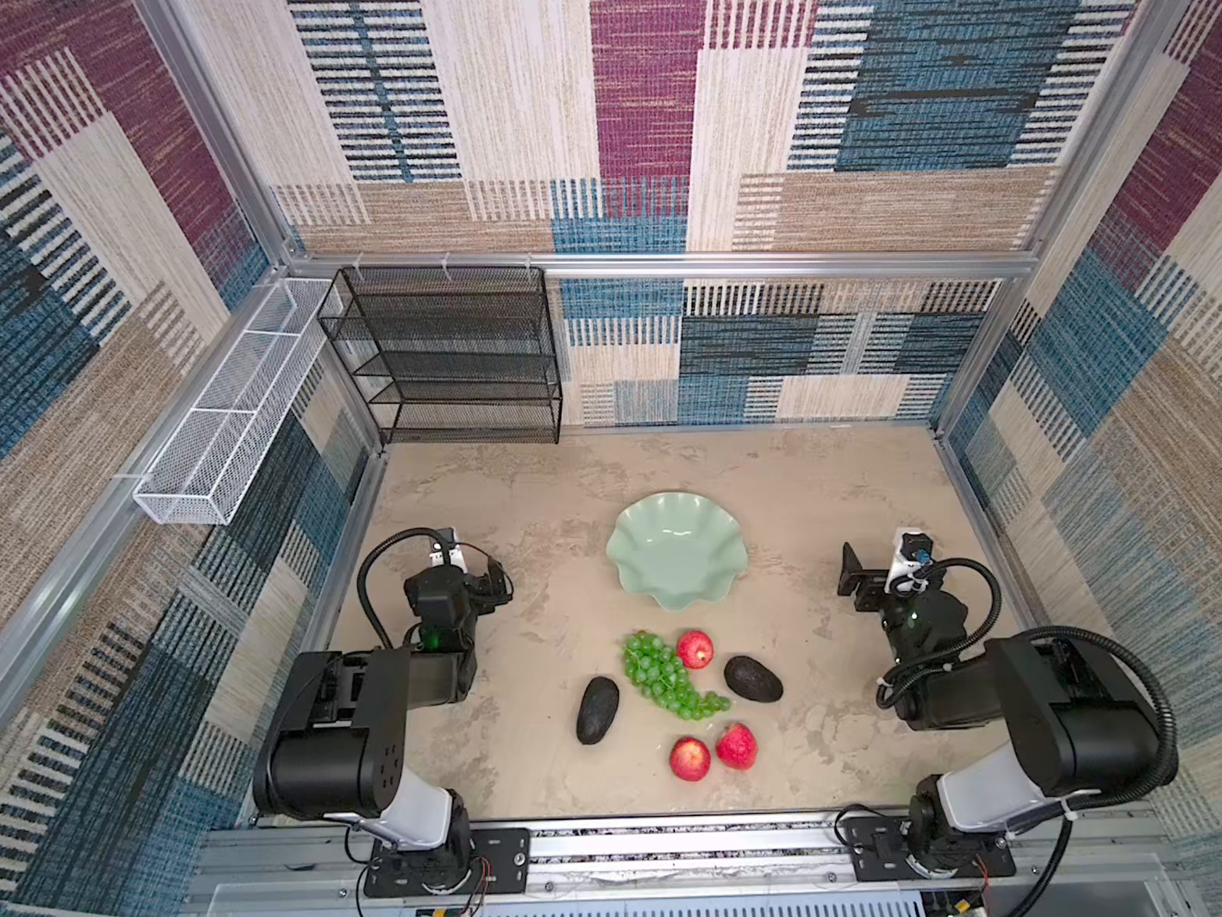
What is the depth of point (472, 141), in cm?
82.8
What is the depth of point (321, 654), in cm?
50.9
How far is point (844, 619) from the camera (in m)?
0.96
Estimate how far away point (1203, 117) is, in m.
0.68
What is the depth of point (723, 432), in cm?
126.7
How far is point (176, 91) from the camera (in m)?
0.74
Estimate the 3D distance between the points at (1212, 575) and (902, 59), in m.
0.73
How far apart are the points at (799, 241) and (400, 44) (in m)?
0.62
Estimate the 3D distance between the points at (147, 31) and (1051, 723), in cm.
118.1
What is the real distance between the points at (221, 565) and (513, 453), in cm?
53.3
